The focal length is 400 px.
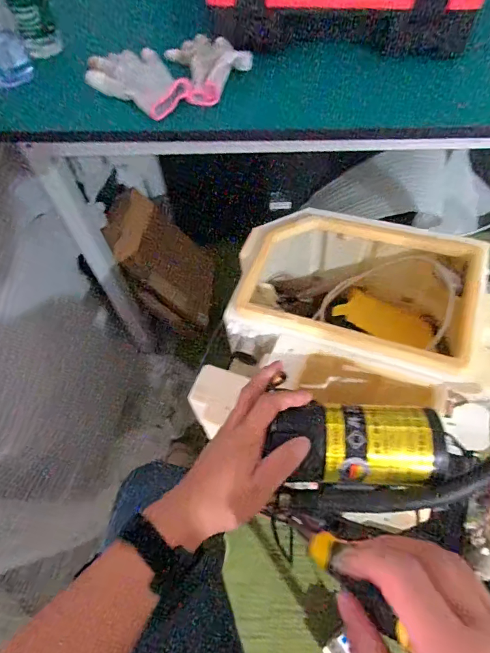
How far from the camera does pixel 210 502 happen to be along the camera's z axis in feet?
1.114

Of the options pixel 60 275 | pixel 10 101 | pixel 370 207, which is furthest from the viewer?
pixel 370 207

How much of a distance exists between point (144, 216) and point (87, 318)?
37.6 cm

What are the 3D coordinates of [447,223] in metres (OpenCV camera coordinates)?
(0.635, -0.323, 1.264)

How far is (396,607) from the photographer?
0.200 meters

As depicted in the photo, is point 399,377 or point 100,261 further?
point 100,261

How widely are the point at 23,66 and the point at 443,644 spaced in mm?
815

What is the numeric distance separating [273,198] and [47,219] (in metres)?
0.741

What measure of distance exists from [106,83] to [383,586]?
0.664m

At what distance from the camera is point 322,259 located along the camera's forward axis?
743 mm

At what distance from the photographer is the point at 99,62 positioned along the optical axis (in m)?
0.597

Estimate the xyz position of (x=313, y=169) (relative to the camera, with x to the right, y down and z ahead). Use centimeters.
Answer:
(21.1, -48.3, 123.8)

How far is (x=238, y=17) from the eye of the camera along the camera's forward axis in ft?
1.890

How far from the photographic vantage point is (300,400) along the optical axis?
0.381 meters

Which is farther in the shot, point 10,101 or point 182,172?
point 182,172

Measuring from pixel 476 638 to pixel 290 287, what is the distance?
63.7 centimetres

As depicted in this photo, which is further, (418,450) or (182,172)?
(182,172)

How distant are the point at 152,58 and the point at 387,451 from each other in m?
0.653

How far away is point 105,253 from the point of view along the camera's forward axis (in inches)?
36.14

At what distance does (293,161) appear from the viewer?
124.8 centimetres

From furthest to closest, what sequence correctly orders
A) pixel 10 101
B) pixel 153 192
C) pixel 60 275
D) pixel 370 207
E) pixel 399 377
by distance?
1. pixel 153 192
2. pixel 370 207
3. pixel 60 275
4. pixel 10 101
5. pixel 399 377

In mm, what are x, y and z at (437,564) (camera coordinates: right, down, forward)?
(102, 125, 213)

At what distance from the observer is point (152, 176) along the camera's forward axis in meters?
1.212
